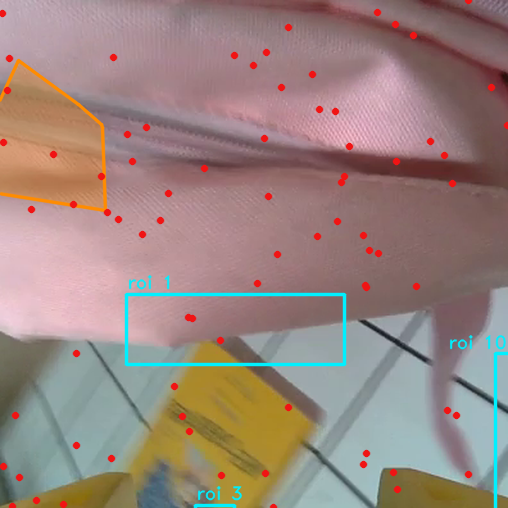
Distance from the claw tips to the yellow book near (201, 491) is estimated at 13.2 in.
